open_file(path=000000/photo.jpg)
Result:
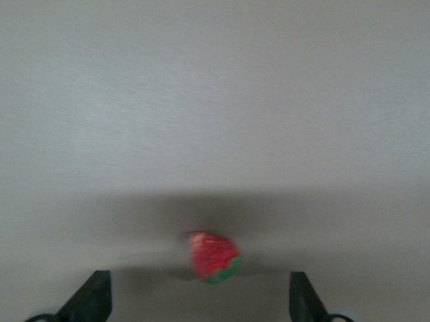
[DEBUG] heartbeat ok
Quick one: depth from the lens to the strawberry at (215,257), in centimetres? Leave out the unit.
19.4
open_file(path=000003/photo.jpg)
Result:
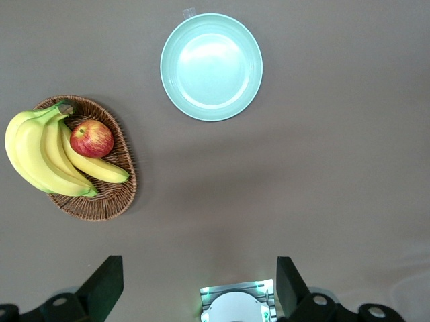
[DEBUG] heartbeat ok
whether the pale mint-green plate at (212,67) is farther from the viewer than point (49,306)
yes
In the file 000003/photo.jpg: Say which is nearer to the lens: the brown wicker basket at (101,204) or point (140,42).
point (140,42)
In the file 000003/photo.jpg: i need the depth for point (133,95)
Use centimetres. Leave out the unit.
53.4
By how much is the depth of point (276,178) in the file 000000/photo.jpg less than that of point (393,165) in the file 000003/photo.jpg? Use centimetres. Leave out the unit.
36.6
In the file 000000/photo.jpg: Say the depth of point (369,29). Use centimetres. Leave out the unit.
23.2
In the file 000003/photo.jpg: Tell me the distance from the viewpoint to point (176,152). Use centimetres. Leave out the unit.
57.2
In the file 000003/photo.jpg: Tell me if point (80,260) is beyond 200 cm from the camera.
no
